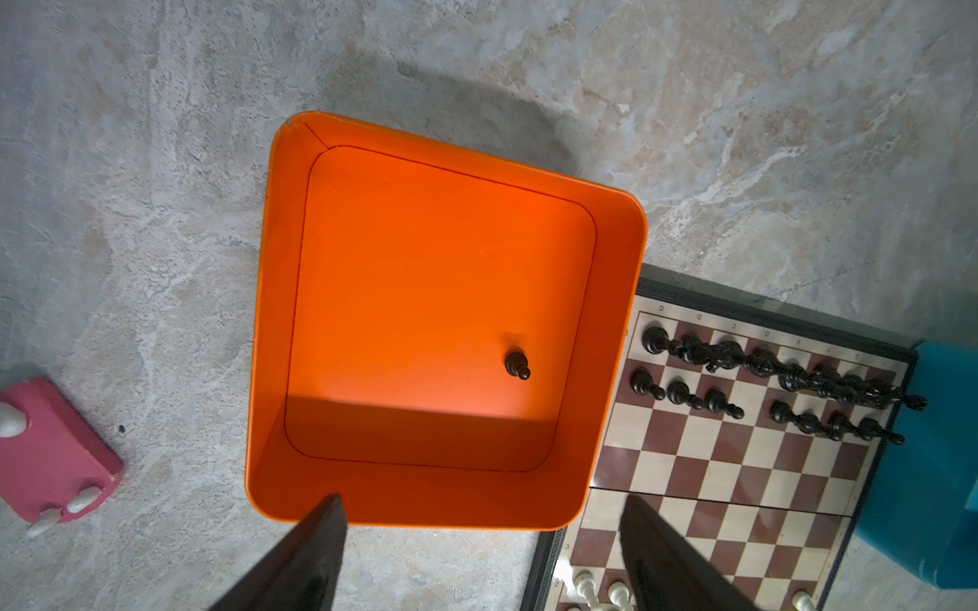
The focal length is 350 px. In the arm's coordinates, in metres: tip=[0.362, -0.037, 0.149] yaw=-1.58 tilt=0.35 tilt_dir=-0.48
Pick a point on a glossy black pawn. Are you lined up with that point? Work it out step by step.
Glossy black pawn: at (718, 404)
Going straight down, the gripper lands at: (444, 362)
Gap right in the image ≈ 0.195 m
Gap up in the image ≈ -0.034 m
Image right, in the arm's axes = (cos(yaw), sin(yaw)) = (cos(-1.58), sin(-1.58)) = (-0.009, -1.000)
Image up, in the arm's axes = (-sin(yaw), cos(yaw)) = (1.000, -0.009)
Move = gap right × image right + gap up × image up = 0.195 × (-0.009, -1.000) + (-0.034) × (1.000, -0.009) = (-0.036, -0.195) m
New position = tip + move = (0.362, -0.037) + (-0.036, -0.195) = (0.326, -0.232) m
Distance to move = √((-0.036)² + (-0.195)²) = 0.198 m
Lined up (within 0.02 m)? 0.198 ≥ 0.02, so no
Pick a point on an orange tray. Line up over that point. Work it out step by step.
Orange tray: at (443, 257)
Going straight down, the gripper lands at: (444, 362)
Gap right in the image ≈ 0.000 m
Gap up in the image ≈ 0.064 m
Image right, in the arm's axes = (cos(yaw), sin(yaw)) = (cos(-1.58), sin(-1.58)) = (-0.009, -1.000)
Image up, in the arm's axes = (-sin(yaw), cos(yaw)) = (1.000, -0.009)
Move = gap right × image right + gap up × image up = 0.000 × (-0.009, -1.000) + 0.064 × (1.000, -0.009) = (0.064, -0.001) m
New position = tip + move = (0.362, -0.037) + (0.064, -0.001) = (0.426, -0.038) m
Distance to move = √(0.064² + (-0.001)²) = 0.064 m
Already lined up (within 0.02 m)? 0.064 ≥ 0.02, so no
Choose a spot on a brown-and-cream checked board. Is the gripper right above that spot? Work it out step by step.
Brown-and-cream checked board: at (752, 487)
Going straight down, the gripper lands at: (444, 362)
Gap right in the image ≈ 0.246 m
Gap up in the image ≈ -0.108 m
Image right, in the arm's axes = (cos(yaw), sin(yaw)) = (cos(-1.58), sin(-1.58)) = (-0.009, -1.000)
Image up, in the arm's axes = (-sin(yaw), cos(yaw)) = (1.000, -0.009)
Move = gap right × image right + gap up × image up = 0.246 × (-0.009, -1.000) + (-0.108) × (1.000, -0.009) = (-0.110, -0.245) m
New position = tip + move = (0.362, -0.037) + (-0.110, -0.245) = (0.252, -0.282) m
Distance to move = √((-0.110)² + (-0.245)²) = 0.269 m
Lined up (within 0.02 m)? 0.269 ≥ 0.02, so no
